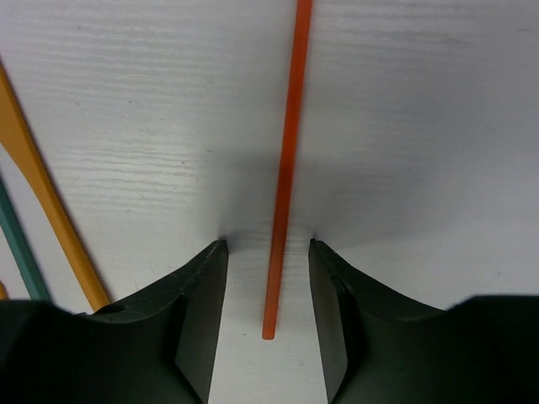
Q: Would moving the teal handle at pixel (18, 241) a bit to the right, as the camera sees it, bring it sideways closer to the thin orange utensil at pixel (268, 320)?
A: yes
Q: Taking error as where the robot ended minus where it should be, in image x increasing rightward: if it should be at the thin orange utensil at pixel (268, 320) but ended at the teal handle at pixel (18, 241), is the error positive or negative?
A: negative
